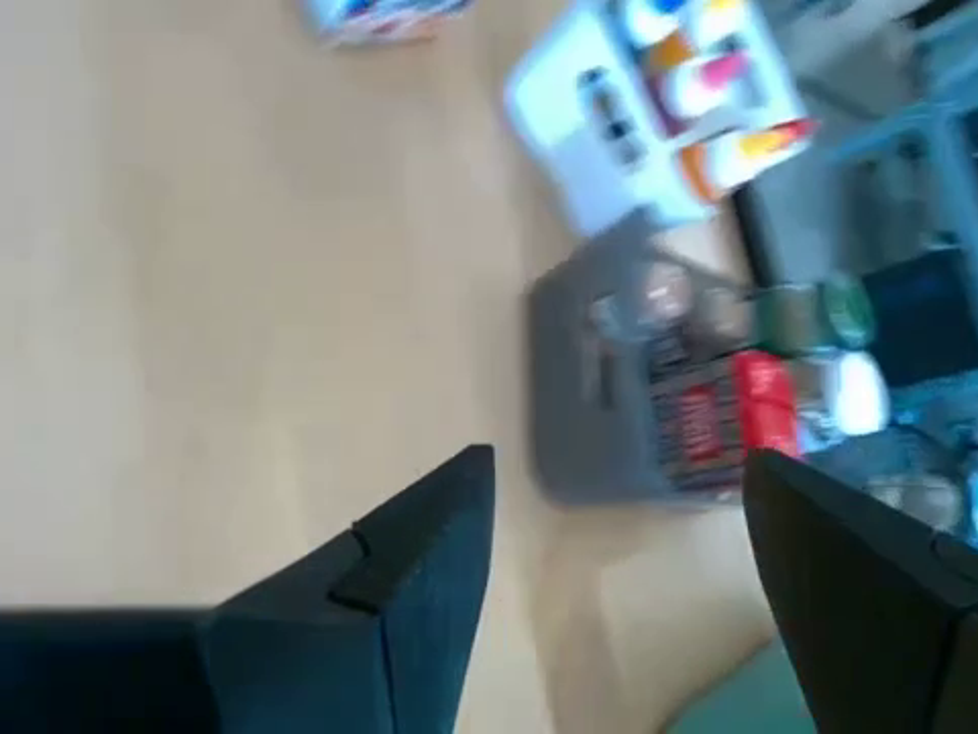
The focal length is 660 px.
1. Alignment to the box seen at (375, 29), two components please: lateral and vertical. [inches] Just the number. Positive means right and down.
-4.0, -3.7
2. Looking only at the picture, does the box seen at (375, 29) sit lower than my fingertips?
Nope
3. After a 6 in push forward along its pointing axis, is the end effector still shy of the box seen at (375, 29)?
Yep
